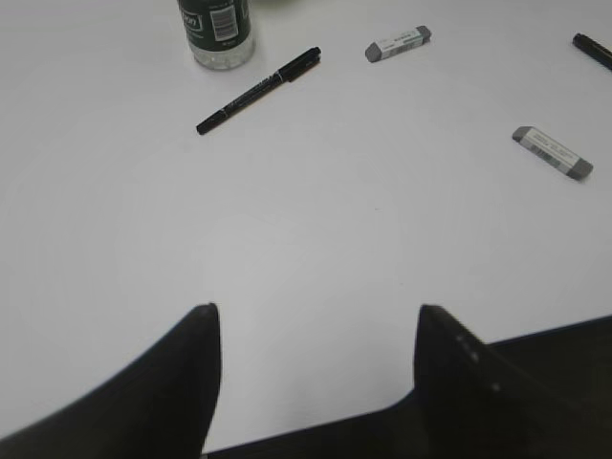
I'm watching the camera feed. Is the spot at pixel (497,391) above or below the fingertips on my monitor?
Below
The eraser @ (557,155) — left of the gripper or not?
No
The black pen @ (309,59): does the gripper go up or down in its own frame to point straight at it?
Up
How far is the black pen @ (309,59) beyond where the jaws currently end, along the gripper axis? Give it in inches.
14.3in
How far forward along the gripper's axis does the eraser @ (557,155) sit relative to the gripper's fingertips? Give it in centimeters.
28.1cm
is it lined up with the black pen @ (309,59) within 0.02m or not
No
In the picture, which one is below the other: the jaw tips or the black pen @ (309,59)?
The jaw tips
